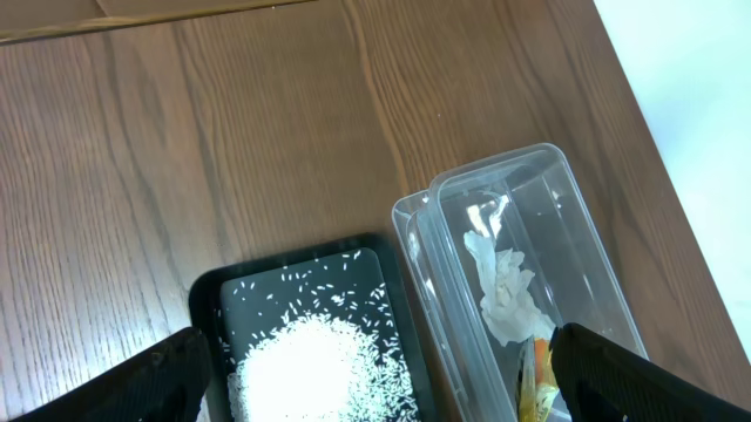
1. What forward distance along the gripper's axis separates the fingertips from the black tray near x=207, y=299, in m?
0.213 m.
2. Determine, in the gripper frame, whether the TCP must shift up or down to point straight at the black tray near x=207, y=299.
Down.
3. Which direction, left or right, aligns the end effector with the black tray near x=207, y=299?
Left.
